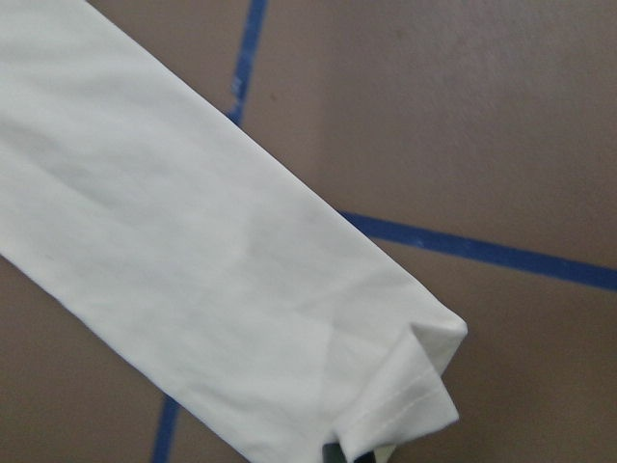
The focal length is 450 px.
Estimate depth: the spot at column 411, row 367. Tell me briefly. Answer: Maybe 8 inches.
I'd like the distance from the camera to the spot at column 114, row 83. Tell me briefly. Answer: About 10 inches.
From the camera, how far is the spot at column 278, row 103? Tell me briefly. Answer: That's 10 inches.
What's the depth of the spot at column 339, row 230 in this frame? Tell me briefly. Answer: Roughly 9 inches.
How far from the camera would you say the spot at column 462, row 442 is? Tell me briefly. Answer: 9 inches or so.
